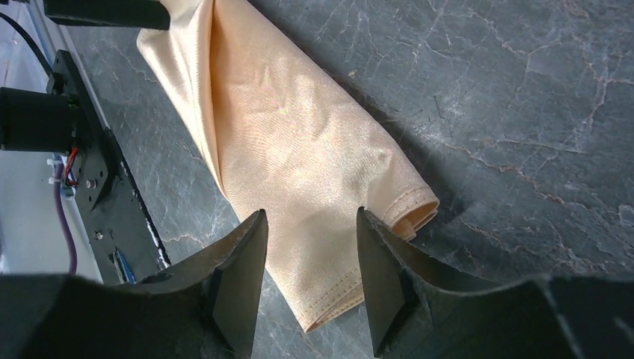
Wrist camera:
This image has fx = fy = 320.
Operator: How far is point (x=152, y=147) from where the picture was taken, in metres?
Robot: 0.280
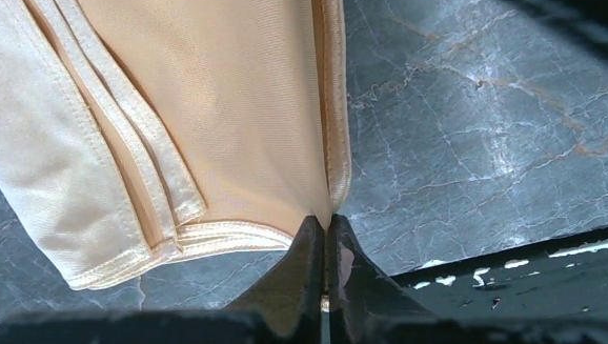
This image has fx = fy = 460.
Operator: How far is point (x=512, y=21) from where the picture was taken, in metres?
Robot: 0.165
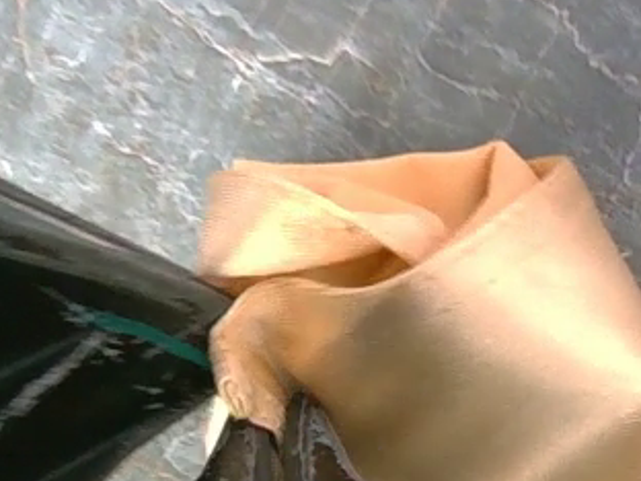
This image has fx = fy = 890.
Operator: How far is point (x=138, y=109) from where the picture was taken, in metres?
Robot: 0.199
